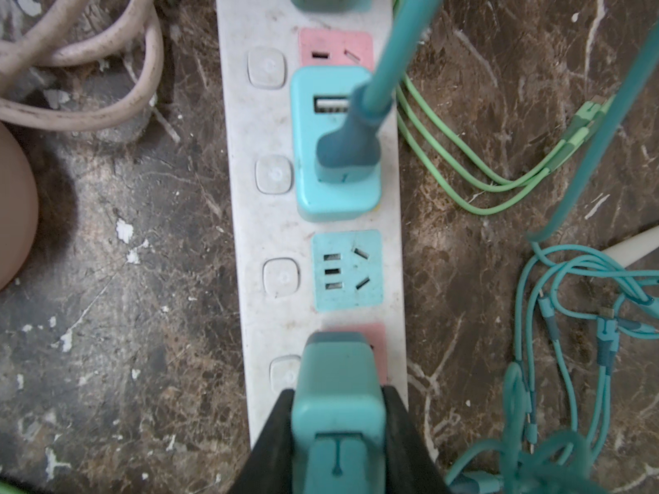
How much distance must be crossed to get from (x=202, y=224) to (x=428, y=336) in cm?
14.5

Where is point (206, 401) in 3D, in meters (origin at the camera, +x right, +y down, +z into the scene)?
(-0.065, 0.078, 0.152)

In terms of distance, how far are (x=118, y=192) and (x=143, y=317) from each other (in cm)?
5.9

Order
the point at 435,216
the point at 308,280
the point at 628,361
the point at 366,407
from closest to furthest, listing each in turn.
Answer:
the point at 366,407, the point at 308,280, the point at 435,216, the point at 628,361

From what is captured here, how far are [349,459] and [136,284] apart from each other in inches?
5.07

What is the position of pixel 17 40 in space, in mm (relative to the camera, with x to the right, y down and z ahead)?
(-125, -78, 116)

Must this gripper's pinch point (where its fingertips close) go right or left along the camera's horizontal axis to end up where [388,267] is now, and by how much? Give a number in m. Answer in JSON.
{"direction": "right", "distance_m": 0.026}

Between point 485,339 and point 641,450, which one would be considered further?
point 641,450

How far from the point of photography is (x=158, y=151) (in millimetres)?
141

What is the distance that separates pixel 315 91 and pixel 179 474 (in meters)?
0.19

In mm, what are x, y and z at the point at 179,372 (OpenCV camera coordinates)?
(-78, 61, 149)

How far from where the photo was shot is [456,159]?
168 mm

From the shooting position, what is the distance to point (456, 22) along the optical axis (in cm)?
16.3

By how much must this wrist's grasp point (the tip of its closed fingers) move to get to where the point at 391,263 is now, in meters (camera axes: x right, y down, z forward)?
(0.028, -0.042, 0.038)

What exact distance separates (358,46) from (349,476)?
0.15 meters

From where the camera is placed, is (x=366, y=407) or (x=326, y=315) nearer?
(x=366, y=407)

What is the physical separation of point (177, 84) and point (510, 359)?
0.824 feet

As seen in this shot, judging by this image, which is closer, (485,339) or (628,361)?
(485,339)

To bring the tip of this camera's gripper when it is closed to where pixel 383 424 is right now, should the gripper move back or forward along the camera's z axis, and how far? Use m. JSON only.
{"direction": "back", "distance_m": 0.019}

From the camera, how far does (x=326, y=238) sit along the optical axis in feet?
0.41

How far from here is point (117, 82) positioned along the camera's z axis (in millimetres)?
136

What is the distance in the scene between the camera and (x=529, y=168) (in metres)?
0.18

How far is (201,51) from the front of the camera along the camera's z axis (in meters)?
0.14

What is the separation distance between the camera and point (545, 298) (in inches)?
6.97

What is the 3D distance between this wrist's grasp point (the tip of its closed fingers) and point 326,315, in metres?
0.04

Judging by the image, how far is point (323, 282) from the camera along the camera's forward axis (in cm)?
12.8

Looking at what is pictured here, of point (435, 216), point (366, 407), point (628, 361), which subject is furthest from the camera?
point (628, 361)
